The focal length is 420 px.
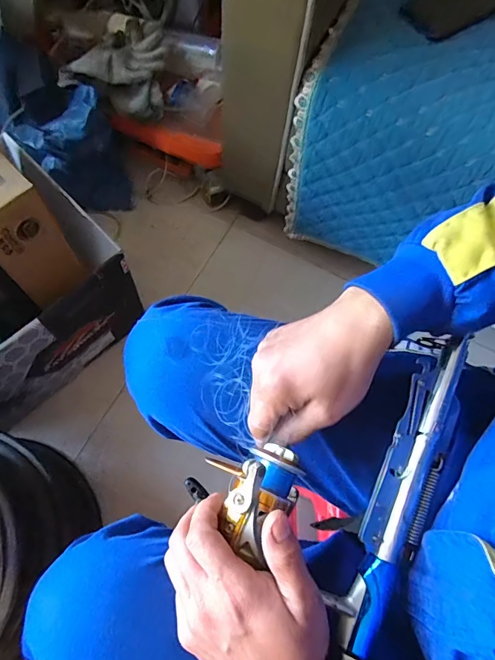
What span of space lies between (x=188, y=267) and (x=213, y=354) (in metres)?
0.648

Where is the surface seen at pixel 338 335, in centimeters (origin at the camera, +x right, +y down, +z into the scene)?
(6.1, 0.5, 29.7)

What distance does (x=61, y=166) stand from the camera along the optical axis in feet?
2.803

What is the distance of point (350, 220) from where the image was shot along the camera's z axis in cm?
80.0

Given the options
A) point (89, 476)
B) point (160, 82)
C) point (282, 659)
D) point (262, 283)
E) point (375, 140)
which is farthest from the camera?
point (262, 283)

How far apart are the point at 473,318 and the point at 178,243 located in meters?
0.777

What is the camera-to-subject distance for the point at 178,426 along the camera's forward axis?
385 millimetres

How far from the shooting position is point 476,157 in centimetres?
60.9

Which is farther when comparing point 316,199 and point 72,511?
point 316,199

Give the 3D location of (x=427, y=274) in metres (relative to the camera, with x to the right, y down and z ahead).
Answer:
(0.123, -0.036, 0.309)

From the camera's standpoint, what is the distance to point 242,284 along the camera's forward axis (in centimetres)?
99.5

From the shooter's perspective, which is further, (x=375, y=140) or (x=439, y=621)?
(x=375, y=140)

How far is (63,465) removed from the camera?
734mm

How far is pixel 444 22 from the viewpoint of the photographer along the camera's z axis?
659mm

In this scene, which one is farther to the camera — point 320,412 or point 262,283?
point 262,283

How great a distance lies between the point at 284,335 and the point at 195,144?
0.682 m

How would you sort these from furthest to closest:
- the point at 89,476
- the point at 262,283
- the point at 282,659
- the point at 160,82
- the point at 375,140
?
the point at 262,283
the point at 160,82
the point at 89,476
the point at 375,140
the point at 282,659

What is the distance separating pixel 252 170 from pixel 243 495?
69.3 centimetres

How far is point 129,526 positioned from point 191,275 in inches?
27.57

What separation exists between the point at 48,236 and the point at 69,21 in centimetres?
53.1

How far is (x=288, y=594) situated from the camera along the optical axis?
23.8 centimetres

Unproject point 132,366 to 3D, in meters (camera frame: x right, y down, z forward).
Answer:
(-0.109, 0.035, 0.383)

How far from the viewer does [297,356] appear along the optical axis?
294mm
